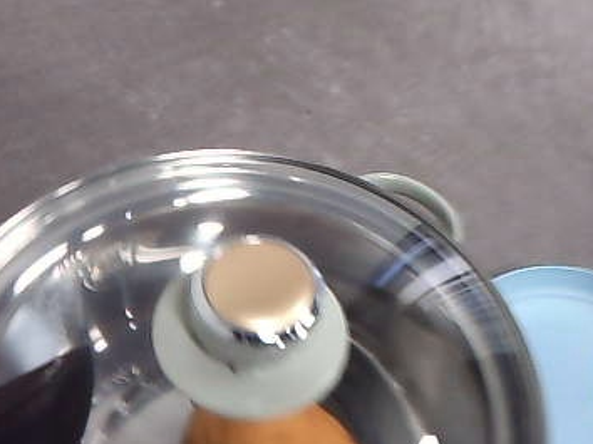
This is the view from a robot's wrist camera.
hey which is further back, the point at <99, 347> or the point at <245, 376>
The point at <99, 347>
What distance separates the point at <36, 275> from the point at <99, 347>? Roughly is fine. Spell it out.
Fifty-three millimetres
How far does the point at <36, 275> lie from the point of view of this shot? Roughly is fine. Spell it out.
Three hundred twenty-eight millimetres
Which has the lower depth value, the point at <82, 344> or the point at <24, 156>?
The point at <82, 344>
